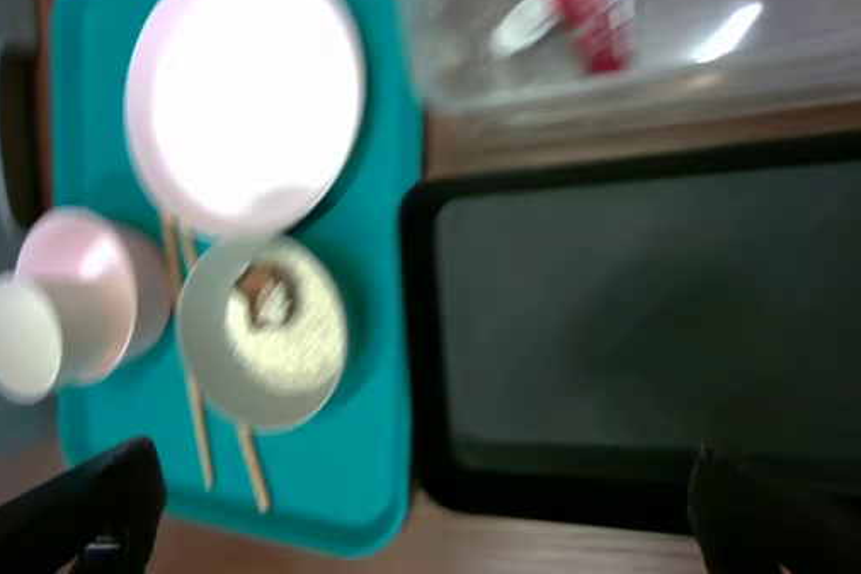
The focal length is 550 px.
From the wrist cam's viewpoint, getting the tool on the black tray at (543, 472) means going down.
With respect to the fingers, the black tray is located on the right.
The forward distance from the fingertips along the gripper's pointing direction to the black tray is 17.4 cm.
